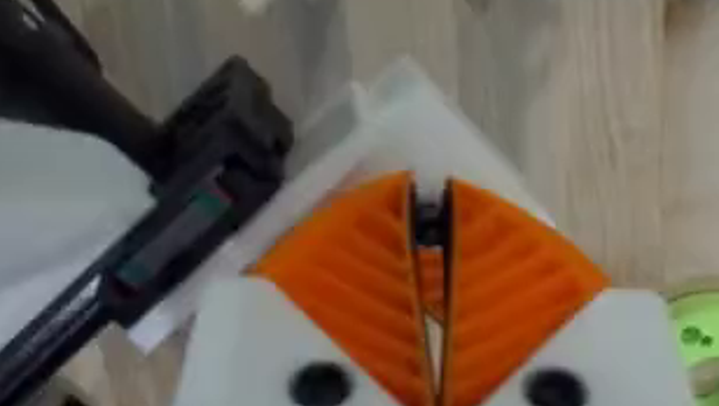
**Could you estimate how far the surface at (194,211) is from the camera (m)?**
0.202 metres

**How far away does the surface at (61,341) sit from the point where this was shot (m)?**
0.213 metres

**What distance separates the surface at (517,404) from the camera (m)?**
0.109 metres

**Could you estimate how far the surface at (257,234) is from the camera (m)?**
0.202 metres

**which is nearer, the surface at (232,304) or the surface at (225,260)**
the surface at (232,304)

**Can you tell how far the surface at (255,96) is from the camera (m)?**
0.221 metres

